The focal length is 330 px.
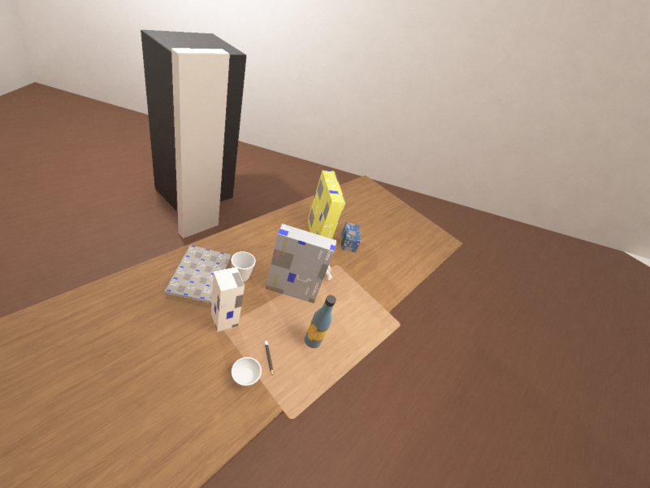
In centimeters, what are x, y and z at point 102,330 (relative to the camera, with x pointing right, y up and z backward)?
(-64.8, -25.2, -97.7)

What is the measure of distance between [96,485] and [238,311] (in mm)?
501

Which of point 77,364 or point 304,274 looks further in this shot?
point 304,274

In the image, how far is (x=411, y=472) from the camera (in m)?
1.729

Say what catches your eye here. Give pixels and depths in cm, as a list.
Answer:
- bottle [320, 323]: 102.2 cm
- box [299, 263]: 112.5 cm

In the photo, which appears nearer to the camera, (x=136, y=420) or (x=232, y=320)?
(x=136, y=420)

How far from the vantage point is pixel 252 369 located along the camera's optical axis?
1.003 meters

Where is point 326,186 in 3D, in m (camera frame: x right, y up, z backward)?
(0.005, 0.230, -1.347)

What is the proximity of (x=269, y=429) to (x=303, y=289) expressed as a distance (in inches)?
37.09

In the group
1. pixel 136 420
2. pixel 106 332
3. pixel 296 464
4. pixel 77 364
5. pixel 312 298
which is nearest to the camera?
pixel 136 420

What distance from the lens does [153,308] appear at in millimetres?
1067

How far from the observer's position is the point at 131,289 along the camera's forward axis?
1.096 m

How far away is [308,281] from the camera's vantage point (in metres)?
1.177

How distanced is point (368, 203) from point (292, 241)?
0.875 meters

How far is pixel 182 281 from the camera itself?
1152mm

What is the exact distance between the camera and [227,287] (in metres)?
0.941

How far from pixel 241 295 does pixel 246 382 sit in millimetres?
251

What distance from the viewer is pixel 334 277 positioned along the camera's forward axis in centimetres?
137.2
